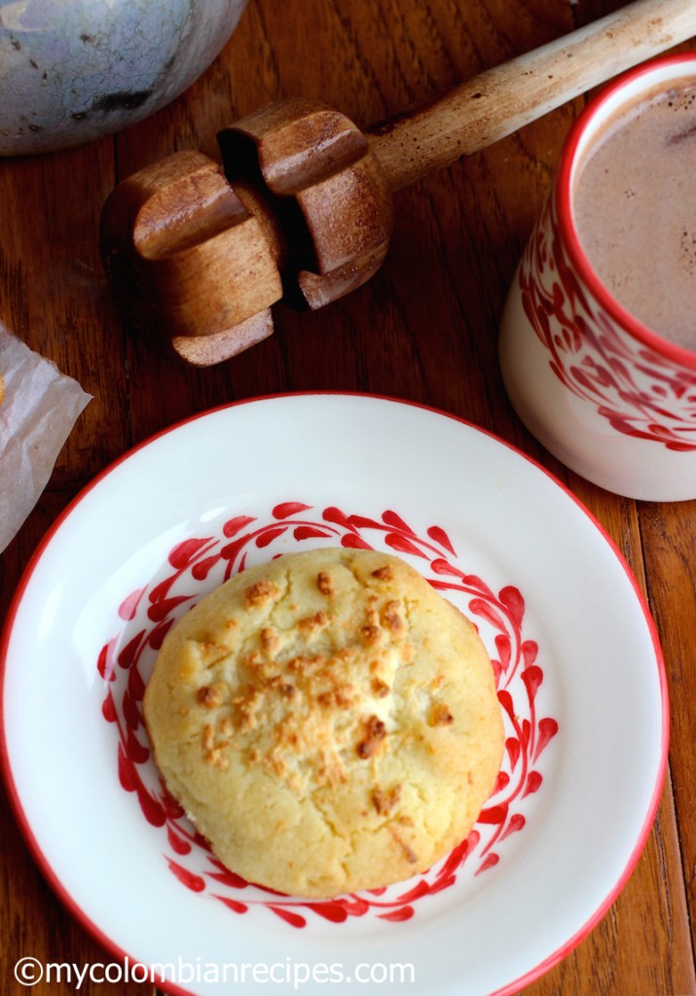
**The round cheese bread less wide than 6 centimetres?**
no

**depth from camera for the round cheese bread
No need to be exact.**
41 centimetres

